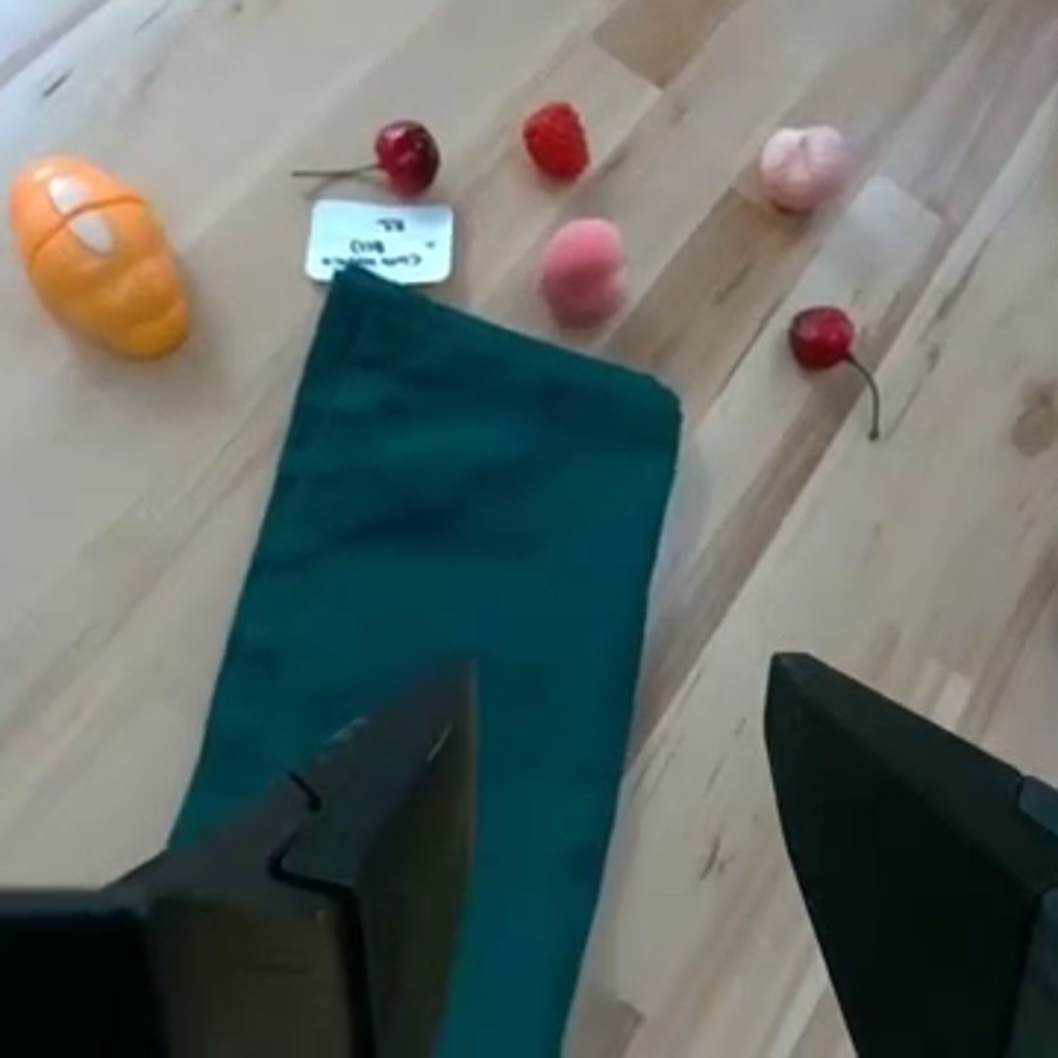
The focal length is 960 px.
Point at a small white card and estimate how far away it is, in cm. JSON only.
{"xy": [386, 236], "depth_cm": 33.8}
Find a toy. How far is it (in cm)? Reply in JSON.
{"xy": [86, 230], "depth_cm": 28.5}
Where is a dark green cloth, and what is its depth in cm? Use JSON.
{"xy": [465, 515], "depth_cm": 30.5}
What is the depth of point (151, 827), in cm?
27.1
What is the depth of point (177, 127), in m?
0.337
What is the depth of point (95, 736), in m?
0.275
